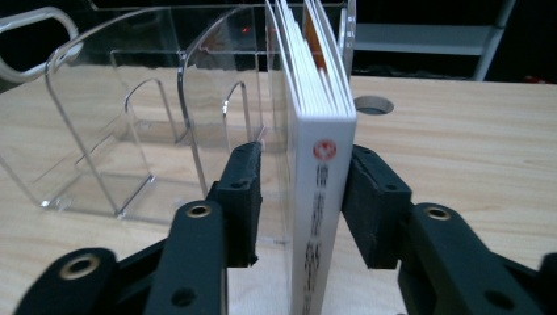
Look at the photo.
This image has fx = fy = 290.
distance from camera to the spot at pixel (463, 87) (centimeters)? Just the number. 37.3
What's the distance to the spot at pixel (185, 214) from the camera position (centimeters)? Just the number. 6.7
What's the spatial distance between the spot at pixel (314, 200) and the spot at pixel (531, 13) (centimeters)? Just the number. 198.4
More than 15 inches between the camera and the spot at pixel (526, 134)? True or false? False
